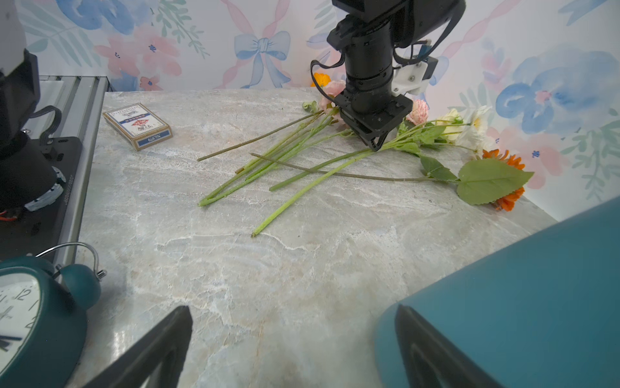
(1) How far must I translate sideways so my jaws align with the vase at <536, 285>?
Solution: right by 4 in
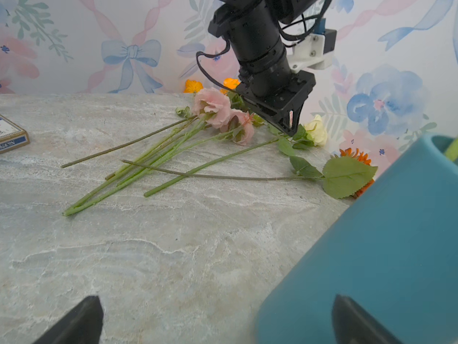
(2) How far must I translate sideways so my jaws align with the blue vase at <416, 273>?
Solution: right by 4 in
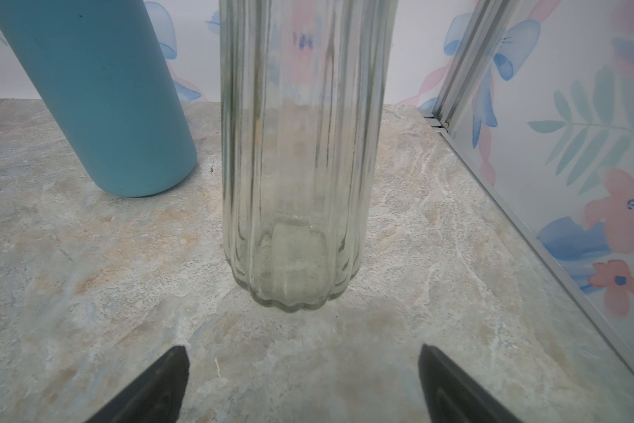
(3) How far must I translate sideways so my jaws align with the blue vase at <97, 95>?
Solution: left by 6 in
